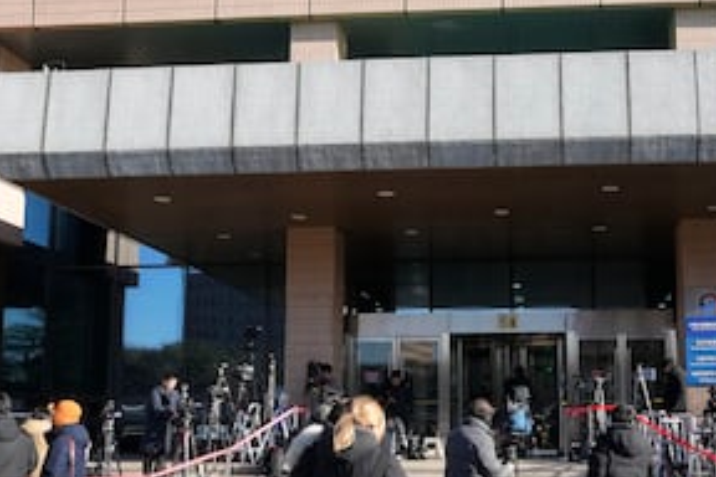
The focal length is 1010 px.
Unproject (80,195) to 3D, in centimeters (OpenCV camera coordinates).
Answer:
(-490, -75, 1922)

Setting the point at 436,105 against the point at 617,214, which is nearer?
the point at 436,105

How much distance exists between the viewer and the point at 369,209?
20.0 m

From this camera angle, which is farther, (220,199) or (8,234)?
(8,234)

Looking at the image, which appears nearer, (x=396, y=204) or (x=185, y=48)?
(x=396, y=204)

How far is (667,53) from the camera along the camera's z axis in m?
16.6

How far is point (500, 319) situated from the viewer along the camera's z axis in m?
22.0

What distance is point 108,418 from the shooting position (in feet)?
59.0

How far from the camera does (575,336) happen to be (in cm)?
2126

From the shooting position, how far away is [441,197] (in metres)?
18.8

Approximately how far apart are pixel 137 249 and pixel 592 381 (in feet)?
42.3

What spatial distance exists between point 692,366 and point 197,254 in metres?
13.0

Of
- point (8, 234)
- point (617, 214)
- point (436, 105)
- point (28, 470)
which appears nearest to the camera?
point (28, 470)

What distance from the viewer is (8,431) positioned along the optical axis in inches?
356

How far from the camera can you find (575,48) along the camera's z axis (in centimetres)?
2204

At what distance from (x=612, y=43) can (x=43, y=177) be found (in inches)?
470

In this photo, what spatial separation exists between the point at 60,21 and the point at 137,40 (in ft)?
5.13

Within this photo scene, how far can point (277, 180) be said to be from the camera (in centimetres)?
1772

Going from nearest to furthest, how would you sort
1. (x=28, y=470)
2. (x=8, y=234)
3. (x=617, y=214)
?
1. (x=28, y=470)
2. (x=617, y=214)
3. (x=8, y=234)

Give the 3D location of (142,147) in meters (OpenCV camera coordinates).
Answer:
(-3.41, -1.44, 17.20)

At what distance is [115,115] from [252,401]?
832 centimetres

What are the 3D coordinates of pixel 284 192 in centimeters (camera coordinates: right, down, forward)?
(-127, -81, 1868)

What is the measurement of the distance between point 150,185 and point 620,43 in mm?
10505
